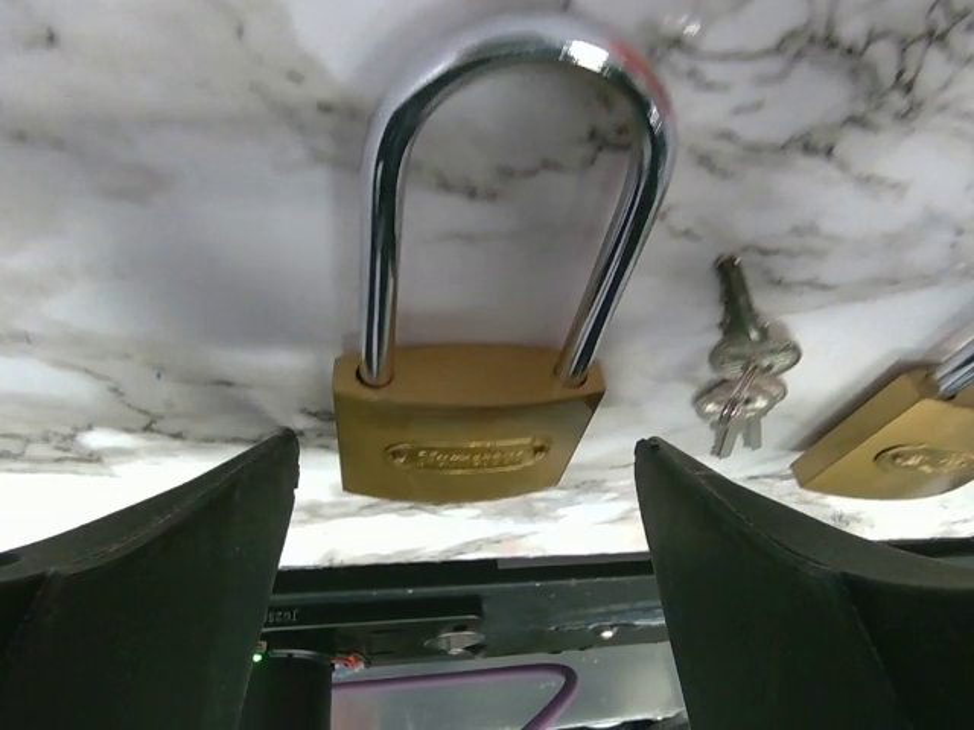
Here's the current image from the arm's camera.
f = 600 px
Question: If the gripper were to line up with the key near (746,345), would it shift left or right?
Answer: right

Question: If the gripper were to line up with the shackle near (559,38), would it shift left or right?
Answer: right

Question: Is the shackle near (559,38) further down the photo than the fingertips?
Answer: No

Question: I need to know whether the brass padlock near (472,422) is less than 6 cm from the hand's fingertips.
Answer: Yes

